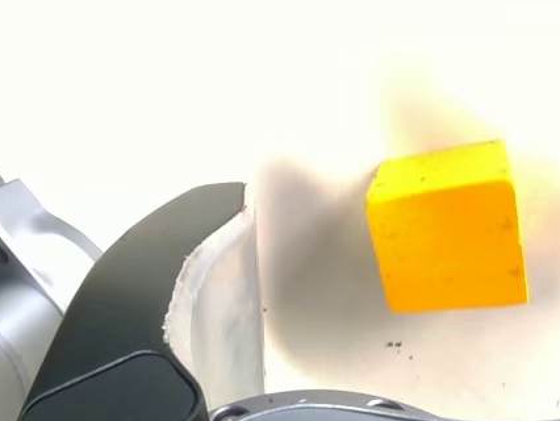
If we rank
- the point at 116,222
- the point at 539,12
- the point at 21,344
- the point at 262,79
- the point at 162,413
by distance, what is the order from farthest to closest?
the point at 116,222, the point at 21,344, the point at 262,79, the point at 539,12, the point at 162,413

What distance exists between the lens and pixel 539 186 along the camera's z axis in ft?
0.574

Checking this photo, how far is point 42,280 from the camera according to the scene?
0.228 metres

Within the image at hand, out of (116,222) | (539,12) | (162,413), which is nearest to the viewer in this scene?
(162,413)

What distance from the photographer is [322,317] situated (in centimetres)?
22.1

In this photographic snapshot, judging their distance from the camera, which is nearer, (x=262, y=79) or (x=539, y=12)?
(x=539, y=12)

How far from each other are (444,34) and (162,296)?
0.130 meters

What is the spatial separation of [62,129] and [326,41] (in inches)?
4.85

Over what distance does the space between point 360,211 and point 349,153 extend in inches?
0.90

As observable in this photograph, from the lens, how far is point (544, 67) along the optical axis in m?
0.162

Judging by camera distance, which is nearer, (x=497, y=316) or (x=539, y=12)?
(x=539, y=12)

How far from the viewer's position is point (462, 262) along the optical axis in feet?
0.493

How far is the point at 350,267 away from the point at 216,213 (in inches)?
4.61

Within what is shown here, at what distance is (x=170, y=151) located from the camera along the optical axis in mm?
212

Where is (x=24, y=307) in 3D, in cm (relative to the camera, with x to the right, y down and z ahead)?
(-11.5, 4.3, 22.1)

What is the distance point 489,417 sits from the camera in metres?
0.215

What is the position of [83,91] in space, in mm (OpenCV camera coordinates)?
(-83, -50, 213)

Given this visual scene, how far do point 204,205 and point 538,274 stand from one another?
0.137 meters

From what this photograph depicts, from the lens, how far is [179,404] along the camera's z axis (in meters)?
0.064

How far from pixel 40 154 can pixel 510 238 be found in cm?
19.9

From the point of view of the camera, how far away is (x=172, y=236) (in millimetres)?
94

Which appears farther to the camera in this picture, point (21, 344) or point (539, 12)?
point (21, 344)

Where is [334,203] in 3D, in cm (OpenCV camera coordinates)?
(2.1, -0.3, 19.9)
